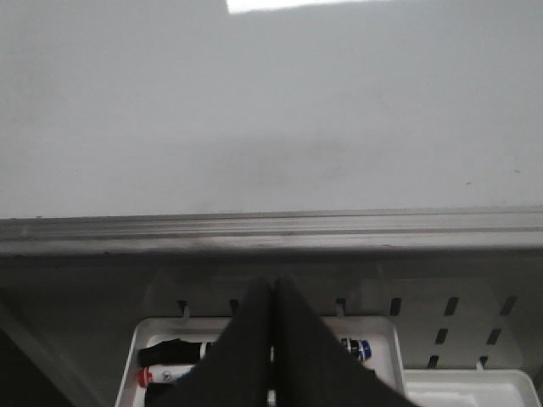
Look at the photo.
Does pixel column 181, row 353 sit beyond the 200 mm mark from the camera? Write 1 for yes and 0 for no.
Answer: 1
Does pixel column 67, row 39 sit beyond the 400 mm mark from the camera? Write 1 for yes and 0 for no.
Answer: 0
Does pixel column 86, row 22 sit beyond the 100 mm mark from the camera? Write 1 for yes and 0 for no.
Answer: 1
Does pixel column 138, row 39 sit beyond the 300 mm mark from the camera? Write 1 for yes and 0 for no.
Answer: 0
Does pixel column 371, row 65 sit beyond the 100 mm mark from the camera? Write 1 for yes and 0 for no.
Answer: 1
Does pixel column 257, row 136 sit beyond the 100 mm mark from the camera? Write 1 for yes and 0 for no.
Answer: 1
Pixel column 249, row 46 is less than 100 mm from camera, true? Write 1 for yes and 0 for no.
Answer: 0
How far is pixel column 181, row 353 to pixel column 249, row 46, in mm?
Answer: 228 mm
